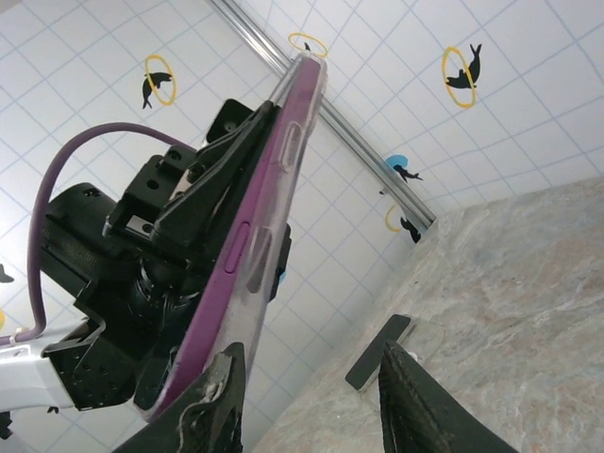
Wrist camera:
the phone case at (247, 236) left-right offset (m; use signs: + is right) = -0.020
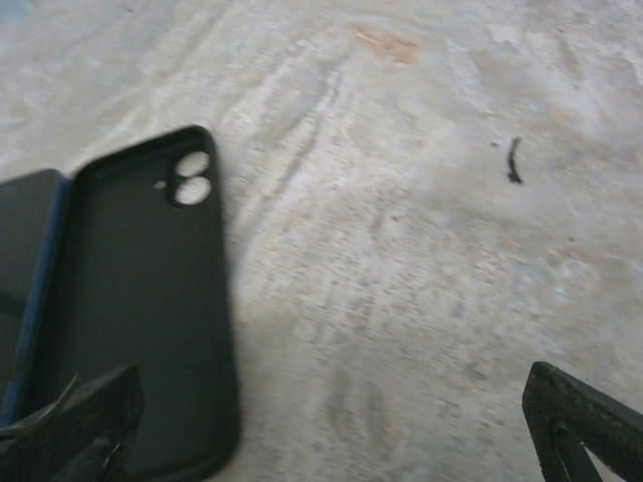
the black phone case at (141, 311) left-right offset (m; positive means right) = -0.073
